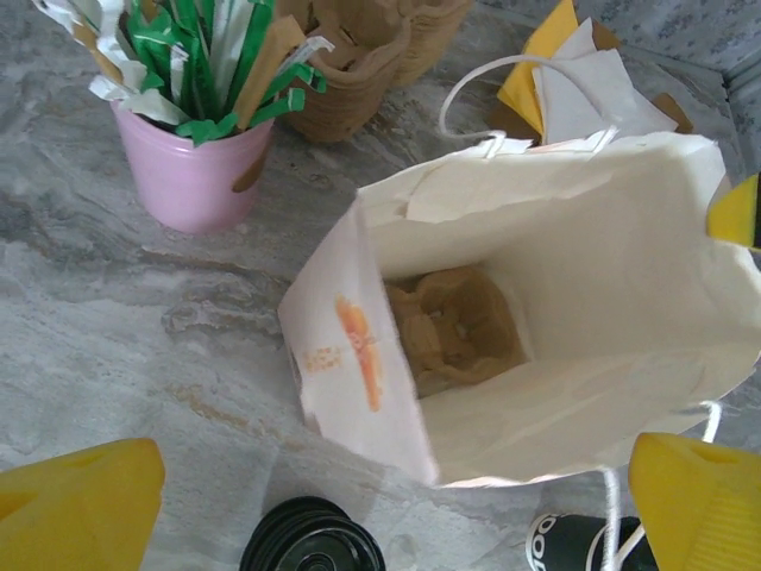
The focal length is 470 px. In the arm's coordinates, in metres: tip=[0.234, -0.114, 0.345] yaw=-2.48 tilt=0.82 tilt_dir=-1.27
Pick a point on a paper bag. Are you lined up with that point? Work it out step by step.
Paper bag: pixel (635, 308)
Going straight down, the gripper lands at: (252, 440)
Gap right in the image ≈ 0.226 m
Gap up in the image ≈ 0.087 m
Image right, in the arm's axes = (cos(yaw), sin(yaw)) = (cos(-2.48), sin(-2.48)) = (-0.789, -0.614)
Image up, in the arm's axes = (-sin(yaw), cos(yaw)) = (0.614, -0.789)
Move = gap right * image right + gap up * image up = 0.226 * (-0.789, -0.614) + 0.087 * (0.614, -0.789) = (-0.125, -0.207) m
Target = tip + move = (0.234, -0.114) + (-0.125, -0.207) = (0.109, -0.321) m
Distance to move = sqrt((-0.125)^2 + (-0.207)^2) = 0.242 m
Lined up (within 0.02 m)? 0.242 >= 0.02, so no
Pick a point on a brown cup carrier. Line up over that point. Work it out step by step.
Brown cup carrier: pixel (458, 336)
Going straight down, the gripper lands at: (252, 440)
Gap right in the image ≈ 0.170 m
Gap up in the image ≈ 0.092 m
Image right, in the arm's axes = (cos(yaw), sin(yaw)) = (cos(-2.48), sin(-2.48)) = (-0.789, -0.614)
Image up, in the arm's axes = (-sin(yaw), cos(yaw)) = (0.614, -0.789)
Move = gap right * image right + gap up * image up = 0.170 * (-0.789, -0.614) + 0.092 * (0.614, -0.789) = (-0.078, -0.177) m
Target = tip + move = (0.234, -0.114) + (-0.078, -0.177) = (0.156, -0.291) m
Distance to move = sqrt((-0.078)^2 + (-0.177)^2) = 0.193 m
Lined up to begin with (within 0.02 m)? 0.193 >= 0.02, so no
